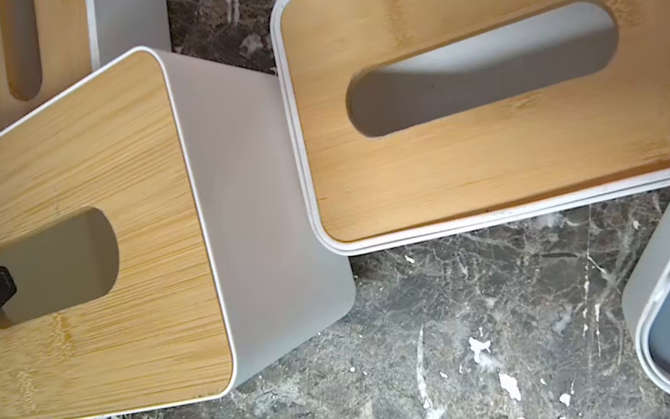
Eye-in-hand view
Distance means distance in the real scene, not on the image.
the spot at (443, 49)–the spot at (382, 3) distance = 3 cm.
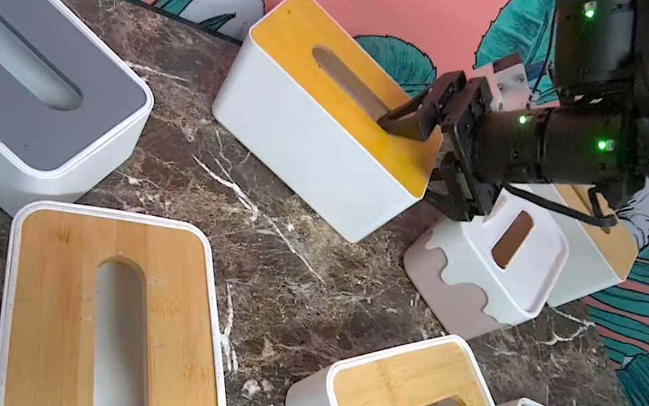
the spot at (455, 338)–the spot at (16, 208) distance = 37 cm.
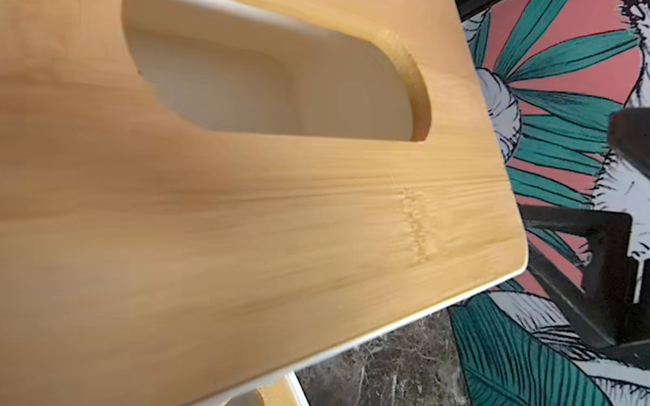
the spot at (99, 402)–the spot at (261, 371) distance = 3 cm.
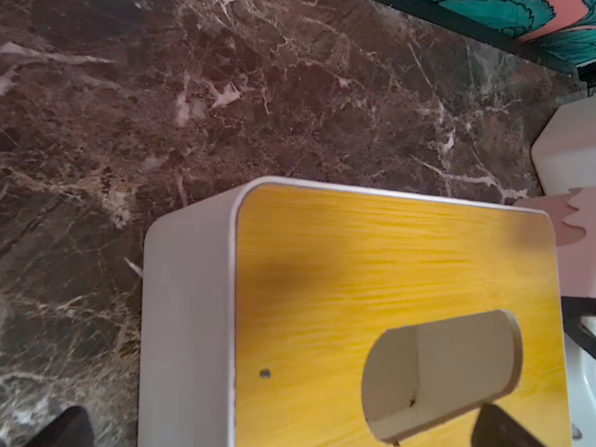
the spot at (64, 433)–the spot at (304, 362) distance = 6 cm.
